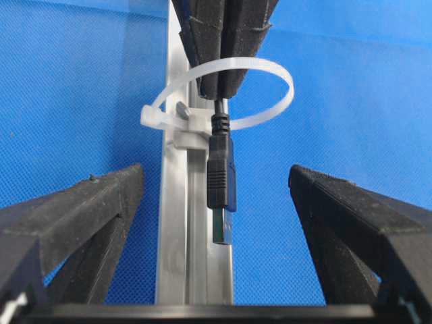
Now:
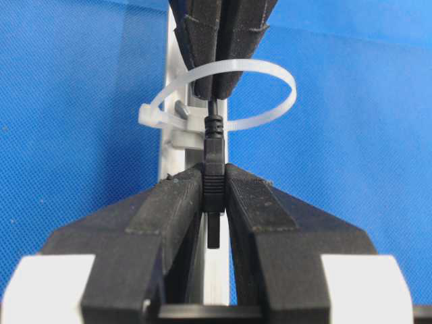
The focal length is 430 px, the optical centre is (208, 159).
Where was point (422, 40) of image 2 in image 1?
[421, 40]
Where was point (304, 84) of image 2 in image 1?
[304, 85]
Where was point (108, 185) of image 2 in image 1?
hidden
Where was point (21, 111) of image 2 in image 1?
[27, 117]
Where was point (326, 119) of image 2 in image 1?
[326, 119]
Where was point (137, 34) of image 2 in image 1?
[139, 40]
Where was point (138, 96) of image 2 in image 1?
[141, 101]
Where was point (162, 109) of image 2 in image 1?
[163, 110]
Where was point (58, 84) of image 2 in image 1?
[62, 91]
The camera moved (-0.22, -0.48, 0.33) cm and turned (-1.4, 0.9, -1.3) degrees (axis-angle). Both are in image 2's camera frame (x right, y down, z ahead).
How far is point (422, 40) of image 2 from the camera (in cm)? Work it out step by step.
In image 1: (421, 40)
Lens distortion: small
With the camera's turn undone = (421, 40) rotated by (1.4, -0.9, 1.3) degrees = (417, 34)
Shift in y = 34 − 40 = -6 px, too small to triangulate
Depth by eye ≈ 28.2 cm
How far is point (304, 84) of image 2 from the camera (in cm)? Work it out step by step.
In image 1: (304, 85)
Lens distortion: small
With the camera's turn undone = (304, 85) rotated by (1.4, -0.9, 1.3) degrees = (299, 77)
Shift in y = 77 − 84 = -7 px, too small to triangulate
Depth by eye ≈ 24.7 cm
